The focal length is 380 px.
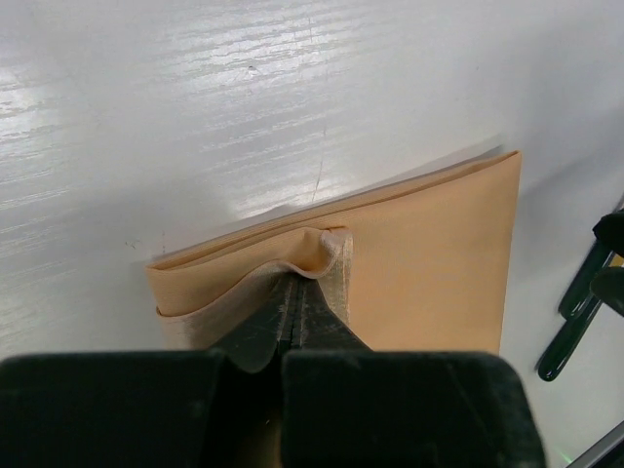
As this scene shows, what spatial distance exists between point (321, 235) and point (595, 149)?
188 millimetres

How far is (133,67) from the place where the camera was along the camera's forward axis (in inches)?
4.20

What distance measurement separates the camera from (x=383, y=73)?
14.3 cm

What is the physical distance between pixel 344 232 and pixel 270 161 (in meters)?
0.04

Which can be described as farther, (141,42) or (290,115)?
(290,115)

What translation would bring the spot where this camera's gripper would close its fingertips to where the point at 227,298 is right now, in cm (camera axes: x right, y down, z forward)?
(-2.5, 0.5, -1.5)

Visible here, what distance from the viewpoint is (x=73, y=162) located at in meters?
0.11

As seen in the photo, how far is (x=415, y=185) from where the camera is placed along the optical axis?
0.543 feet

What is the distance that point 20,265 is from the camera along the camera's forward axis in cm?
11.0

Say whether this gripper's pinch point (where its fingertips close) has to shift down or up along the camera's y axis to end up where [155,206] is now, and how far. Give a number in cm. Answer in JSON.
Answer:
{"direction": "up", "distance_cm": 2.7}

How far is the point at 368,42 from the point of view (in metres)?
0.14

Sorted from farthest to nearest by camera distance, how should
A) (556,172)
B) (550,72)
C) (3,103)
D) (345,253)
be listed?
(556,172), (550,72), (345,253), (3,103)

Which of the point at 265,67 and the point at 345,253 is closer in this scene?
the point at 265,67

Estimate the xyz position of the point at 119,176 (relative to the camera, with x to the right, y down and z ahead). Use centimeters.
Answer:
(-5.9, -1.9, 11.4)

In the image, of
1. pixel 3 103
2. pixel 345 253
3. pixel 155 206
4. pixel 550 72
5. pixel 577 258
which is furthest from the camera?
pixel 577 258

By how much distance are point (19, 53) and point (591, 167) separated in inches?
10.85

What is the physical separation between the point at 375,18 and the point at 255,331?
116 millimetres

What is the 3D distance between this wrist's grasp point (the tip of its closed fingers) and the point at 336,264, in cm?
1.6

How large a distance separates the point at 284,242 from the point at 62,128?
75 mm

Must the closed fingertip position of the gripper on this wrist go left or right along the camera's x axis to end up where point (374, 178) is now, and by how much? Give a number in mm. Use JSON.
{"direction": "right", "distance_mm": 31}

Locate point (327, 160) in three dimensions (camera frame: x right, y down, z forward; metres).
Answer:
(0.005, -0.030, 0.145)

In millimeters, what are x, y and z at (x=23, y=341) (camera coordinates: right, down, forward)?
(-91, 32, 118)

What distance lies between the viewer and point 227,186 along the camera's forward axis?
0.429 ft

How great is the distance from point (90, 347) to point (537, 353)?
289 millimetres

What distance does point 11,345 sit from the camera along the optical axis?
0.381 ft

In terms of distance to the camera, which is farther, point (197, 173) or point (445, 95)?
point (445, 95)

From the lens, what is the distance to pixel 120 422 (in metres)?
0.03
